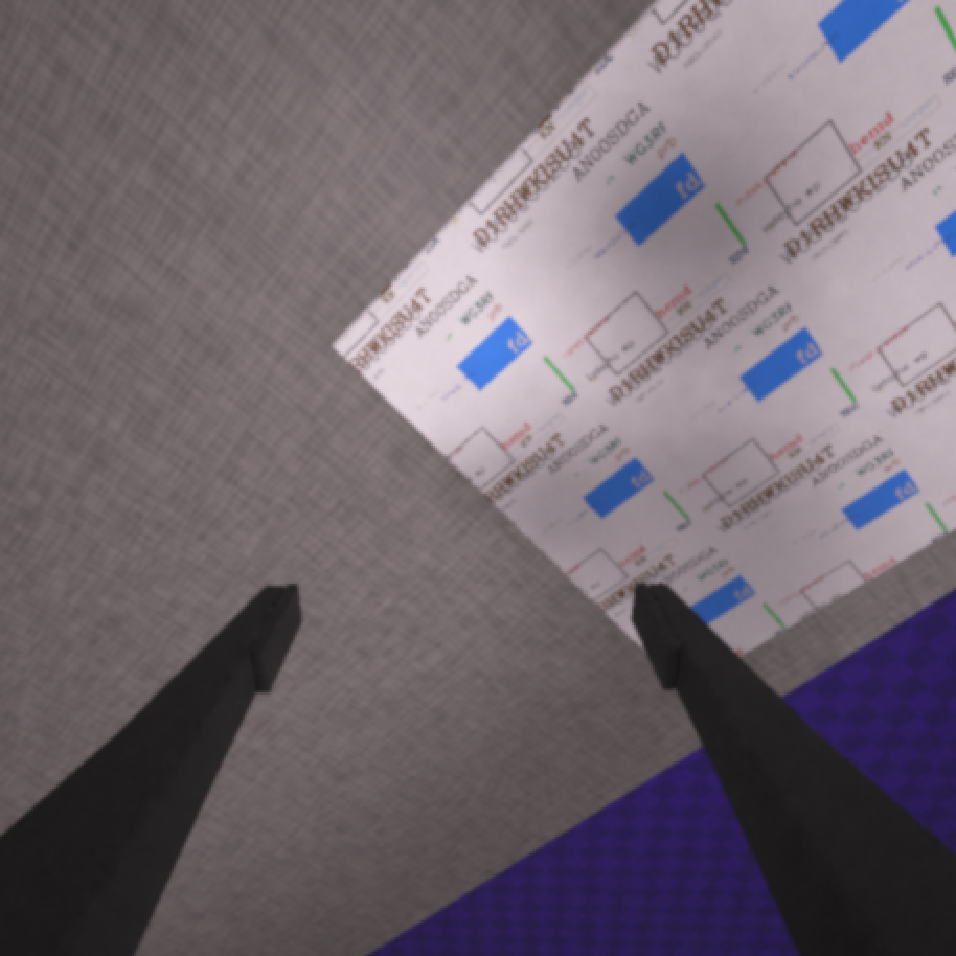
[request] Along the line the hand is pointing, how far ahead of the fingertips does the box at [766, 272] lie (centimeters)?
[reply] about 5.8 cm
[request] How should the TCP move vertically in its camera image, up or down, to point straight at the box?
[reply] up
[request] I'm trying to aim at the point at [444, 415] — tell me the sideways and up/down shift. In centimeters, please.
[reply] left: 0.6 cm, up: 2.0 cm
